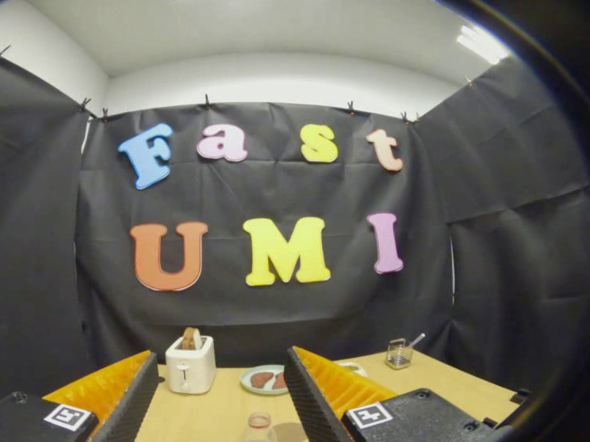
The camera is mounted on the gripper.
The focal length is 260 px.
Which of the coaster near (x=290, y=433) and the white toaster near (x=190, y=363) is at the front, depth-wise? the coaster
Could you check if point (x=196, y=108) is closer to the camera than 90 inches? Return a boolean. true
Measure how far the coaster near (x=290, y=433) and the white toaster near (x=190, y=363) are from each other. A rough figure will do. around 14 inches
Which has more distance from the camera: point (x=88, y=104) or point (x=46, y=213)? point (x=88, y=104)
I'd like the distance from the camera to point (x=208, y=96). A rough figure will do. around 51 inches
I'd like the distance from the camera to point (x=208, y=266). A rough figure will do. around 37 inches
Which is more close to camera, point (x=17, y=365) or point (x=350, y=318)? point (x=17, y=365)
